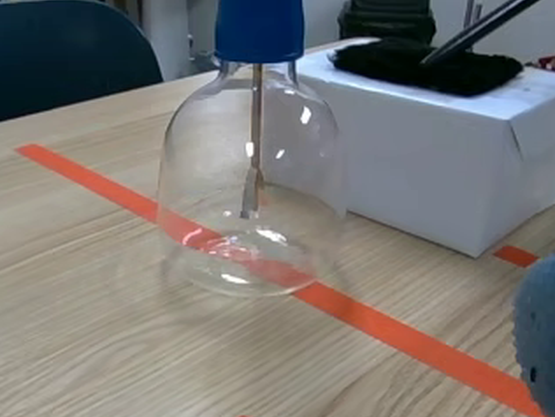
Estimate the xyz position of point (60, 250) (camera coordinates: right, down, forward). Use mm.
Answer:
(-123, 23, 379)

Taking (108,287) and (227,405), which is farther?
(108,287)

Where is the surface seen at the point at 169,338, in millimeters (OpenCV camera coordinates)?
(-50, 60, 313)

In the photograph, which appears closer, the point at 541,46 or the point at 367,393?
the point at 367,393

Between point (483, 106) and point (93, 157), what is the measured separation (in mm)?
268

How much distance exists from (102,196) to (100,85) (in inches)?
10.53

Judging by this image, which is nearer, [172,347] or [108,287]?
[172,347]

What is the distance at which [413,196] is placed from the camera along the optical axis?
0.407 m

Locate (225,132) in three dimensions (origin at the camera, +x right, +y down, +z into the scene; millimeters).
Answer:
(-23, -32, 303)

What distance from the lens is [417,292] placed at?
0.362m

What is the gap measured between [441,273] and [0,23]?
46.8 cm

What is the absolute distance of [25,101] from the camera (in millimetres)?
635

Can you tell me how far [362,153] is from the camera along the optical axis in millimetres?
418

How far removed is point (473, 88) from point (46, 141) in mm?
310

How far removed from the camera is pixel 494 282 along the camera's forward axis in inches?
14.86

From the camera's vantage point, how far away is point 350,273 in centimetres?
37.5

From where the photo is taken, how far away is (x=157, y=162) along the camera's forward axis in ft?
1.635

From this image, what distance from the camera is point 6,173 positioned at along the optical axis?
1.548 feet

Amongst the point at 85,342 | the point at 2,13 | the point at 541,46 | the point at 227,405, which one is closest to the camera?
the point at 227,405

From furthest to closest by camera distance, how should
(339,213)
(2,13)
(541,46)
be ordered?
(541,46) → (2,13) → (339,213)

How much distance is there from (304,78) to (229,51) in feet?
0.428

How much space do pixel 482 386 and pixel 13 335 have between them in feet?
0.687

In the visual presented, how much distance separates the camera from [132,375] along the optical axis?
28.7 cm
